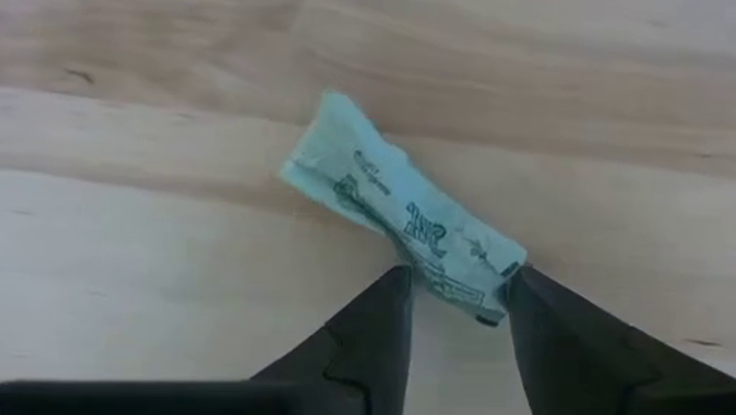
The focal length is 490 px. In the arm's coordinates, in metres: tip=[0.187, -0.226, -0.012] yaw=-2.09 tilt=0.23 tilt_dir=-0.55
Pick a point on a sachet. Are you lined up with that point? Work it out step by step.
Sachet: at (383, 212)
Where the gripper would land: (462, 282)
Error right in the image ≈ -0.017 m
Error up in the image ≈ 0.017 m
Image right, in the arm's axes = (cos(yaw), sin(yaw)) = (cos(-2.09), sin(-2.09)) = (-0.496, -0.868)
Image up, in the arm's axes = (-sin(yaw), cos(yaw)) = (0.868, -0.496)
Move = error right * image right + error up * image up = -0.017 * (-0.496, -0.868) + 0.017 * (0.868, -0.496) = (0.023, 0.006) m
Goal = tip + move = (0.187, -0.226) + (0.023, 0.006) = (0.210, -0.220) m
Distance to move = sqrt(0.023^2 + 0.006^2) = 0.024 m
Lined up (within 0.02 m)? 0.024 >= 0.02, so no
